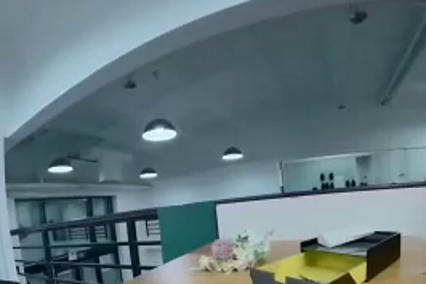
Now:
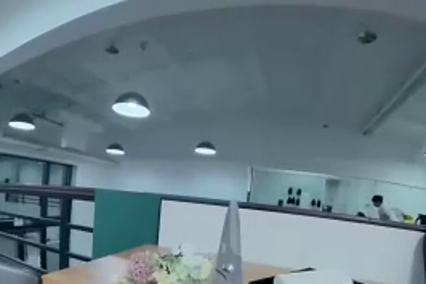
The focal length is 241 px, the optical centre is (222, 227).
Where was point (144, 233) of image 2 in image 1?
[206, 234]
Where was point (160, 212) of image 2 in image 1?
[216, 215]
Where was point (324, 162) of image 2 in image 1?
[349, 141]
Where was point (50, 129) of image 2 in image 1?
[87, 167]
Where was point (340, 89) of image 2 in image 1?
[347, 68]
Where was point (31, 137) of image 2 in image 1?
[70, 178]
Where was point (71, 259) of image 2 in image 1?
[142, 270]
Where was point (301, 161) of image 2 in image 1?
[327, 145]
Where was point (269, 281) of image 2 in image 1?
[314, 240]
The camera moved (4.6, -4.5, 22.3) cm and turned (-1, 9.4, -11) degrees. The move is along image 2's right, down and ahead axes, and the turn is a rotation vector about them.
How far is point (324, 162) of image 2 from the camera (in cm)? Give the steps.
Same point in image 1: (349, 141)
Lens distortion: too large to triangulate
Depth by eye: about 486.1 cm
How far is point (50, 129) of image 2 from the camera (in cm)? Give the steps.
Same point in image 1: (87, 167)
Lens distortion: too large to triangulate
Depth by eye: about 443.3 cm
